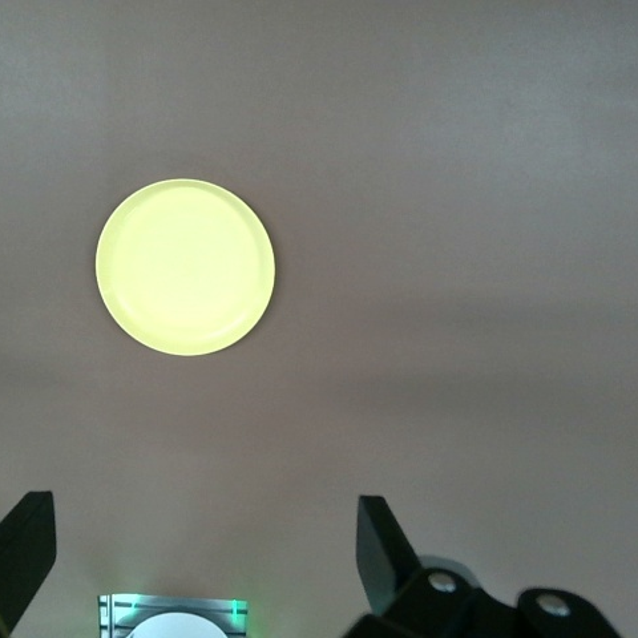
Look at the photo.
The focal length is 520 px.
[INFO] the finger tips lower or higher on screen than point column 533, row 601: higher
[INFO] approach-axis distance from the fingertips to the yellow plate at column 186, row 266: 39.1 cm
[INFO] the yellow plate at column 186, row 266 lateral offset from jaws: 4.7 cm to the left
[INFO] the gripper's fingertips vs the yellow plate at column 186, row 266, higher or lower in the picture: lower
